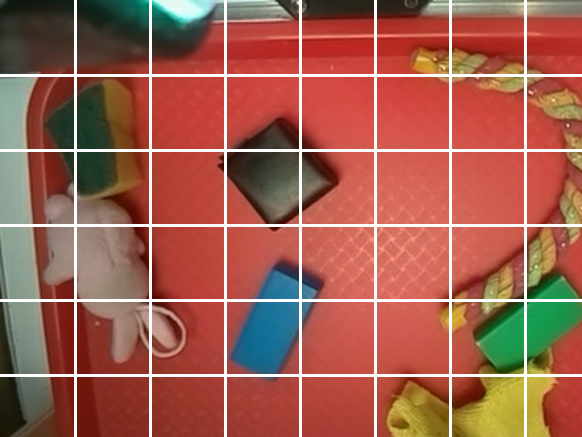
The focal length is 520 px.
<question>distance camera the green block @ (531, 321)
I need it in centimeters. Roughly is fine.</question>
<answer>26 centimeters.</answer>
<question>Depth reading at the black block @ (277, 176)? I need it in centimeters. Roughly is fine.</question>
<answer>28 centimeters.</answer>
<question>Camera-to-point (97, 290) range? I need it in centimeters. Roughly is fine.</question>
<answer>30 centimeters.</answer>
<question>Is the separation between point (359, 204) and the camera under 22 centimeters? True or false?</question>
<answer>False.</answer>
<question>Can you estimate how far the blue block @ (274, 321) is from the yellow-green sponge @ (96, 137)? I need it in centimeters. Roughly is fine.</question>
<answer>14 centimeters.</answer>
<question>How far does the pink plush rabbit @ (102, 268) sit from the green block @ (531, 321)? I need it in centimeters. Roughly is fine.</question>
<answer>23 centimeters.</answer>
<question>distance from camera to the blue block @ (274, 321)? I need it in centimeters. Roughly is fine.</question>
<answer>30 centimeters.</answer>
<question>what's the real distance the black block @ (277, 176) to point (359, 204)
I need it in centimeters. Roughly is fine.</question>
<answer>5 centimeters.</answer>
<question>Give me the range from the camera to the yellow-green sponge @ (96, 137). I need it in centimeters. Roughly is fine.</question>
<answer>29 centimeters.</answer>
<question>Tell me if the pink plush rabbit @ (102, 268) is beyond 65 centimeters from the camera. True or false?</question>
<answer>False.</answer>
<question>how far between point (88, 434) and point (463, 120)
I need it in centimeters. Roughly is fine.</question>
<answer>29 centimeters.</answer>
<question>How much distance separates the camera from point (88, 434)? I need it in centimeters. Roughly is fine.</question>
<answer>35 centimeters.</answer>
